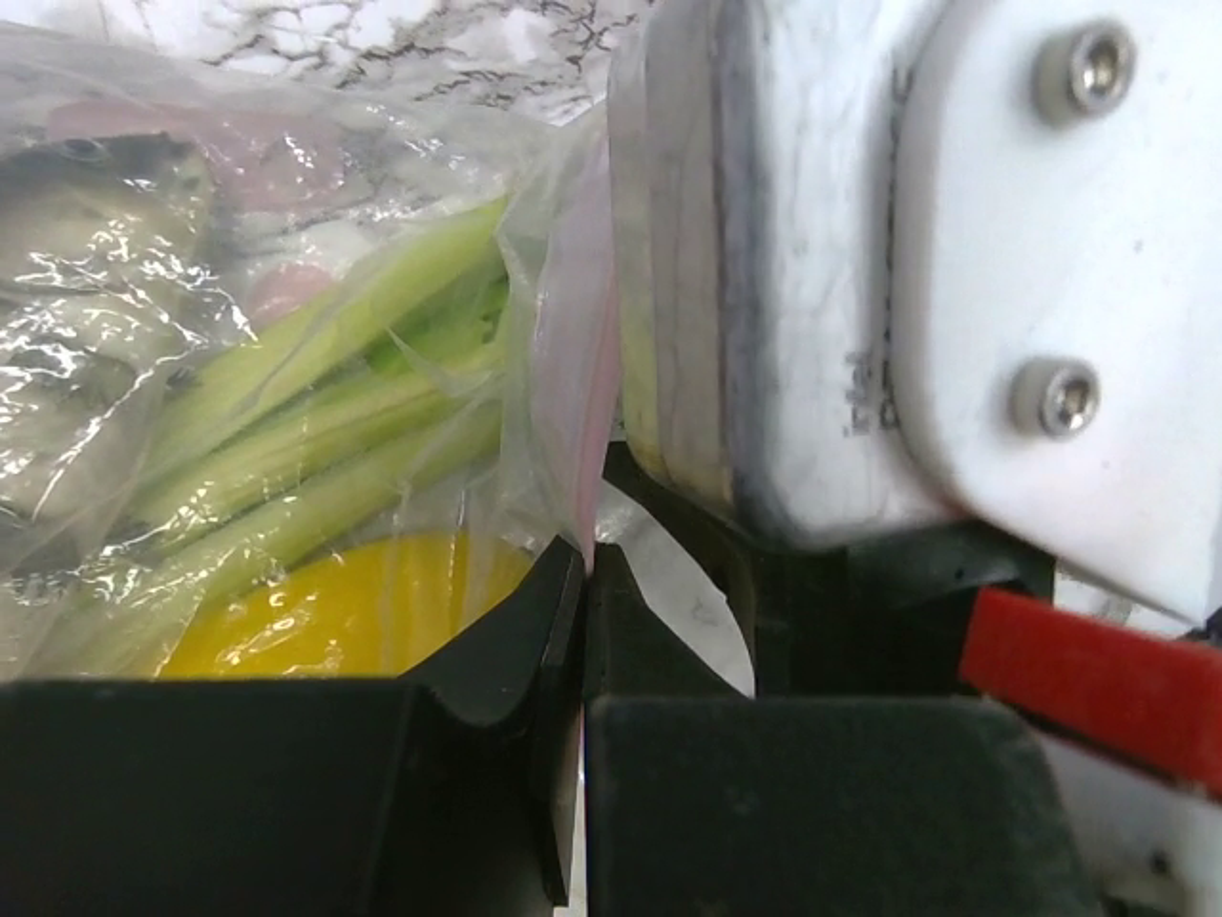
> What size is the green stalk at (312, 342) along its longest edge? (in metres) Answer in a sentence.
In the real world, the longest dimension of the green stalk at (312, 342) is about 0.108 m.
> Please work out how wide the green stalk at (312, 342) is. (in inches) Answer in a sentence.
The green stalk at (312, 342) is roughly 0.7 in across.
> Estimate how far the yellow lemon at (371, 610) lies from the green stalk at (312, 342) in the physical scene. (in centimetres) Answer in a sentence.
The distance from the green stalk at (312, 342) to the yellow lemon at (371, 610) is 7.2 cm.
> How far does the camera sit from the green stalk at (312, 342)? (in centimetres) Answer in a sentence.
From the lens, the green stalk at (312, 342) is about 19.6 cm away.
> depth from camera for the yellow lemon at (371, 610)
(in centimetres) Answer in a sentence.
The yellow lemon at (371, 610) appears at a camera distance of 19.9 cm.
